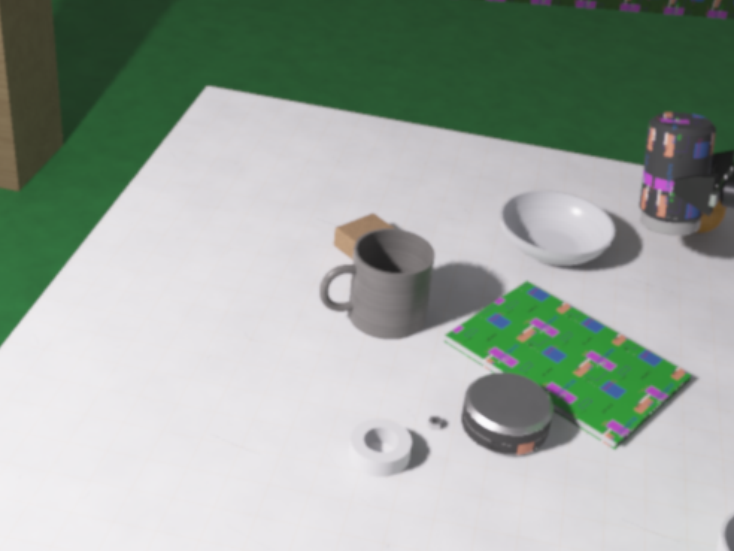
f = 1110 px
Seen from the camera, the point at 724,308 lies at a depth of 1.25 m.
The book at pixel 570,362 has a depth from the camera of 1.13 m.
The vector from the can at pixel 506,414 to the book at pixel 570,362 has a length of 0.14 m.
The actual distance between the jar at pixel 669,162 and the bowl at pixel 555,226 is close to 0.19 m.
Taking depth into account, the point at 658,194 and the point at 716,375 are 0.22 m apart.
Along the camera's viewing axis, the bowl at pixel 555,226 is 1.35 m out.
